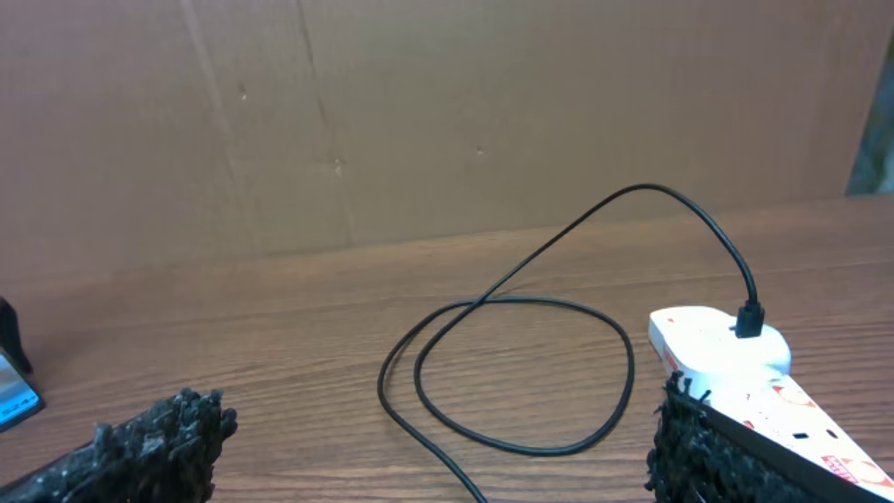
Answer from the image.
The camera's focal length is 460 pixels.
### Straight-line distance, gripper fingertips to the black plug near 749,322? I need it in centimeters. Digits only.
26.8

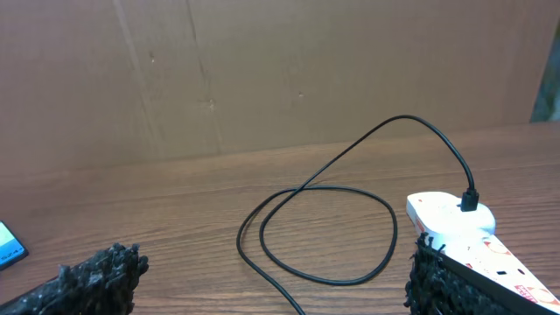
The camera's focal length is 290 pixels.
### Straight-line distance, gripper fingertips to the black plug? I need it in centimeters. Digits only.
26.8

